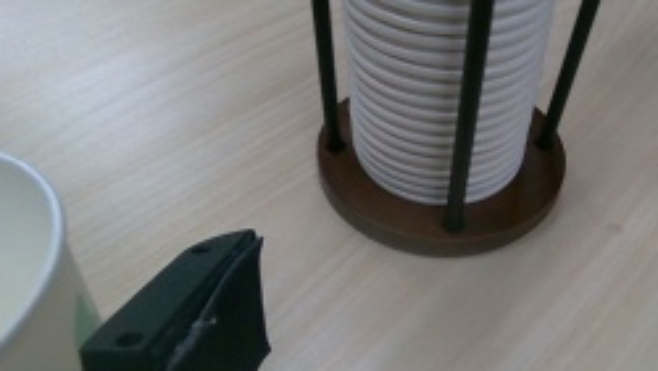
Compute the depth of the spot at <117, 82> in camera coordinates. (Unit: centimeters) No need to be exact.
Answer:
I'd estimate 30 cm.
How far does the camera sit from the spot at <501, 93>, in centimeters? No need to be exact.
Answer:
It's roughly 19 cm from the lens.
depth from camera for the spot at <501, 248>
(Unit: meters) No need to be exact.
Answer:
About 0.22 m.
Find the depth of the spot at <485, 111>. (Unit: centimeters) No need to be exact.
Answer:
It's about 19 cm away.
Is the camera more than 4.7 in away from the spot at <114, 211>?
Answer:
Yes.
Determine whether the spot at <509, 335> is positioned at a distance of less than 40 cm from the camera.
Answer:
Yes.
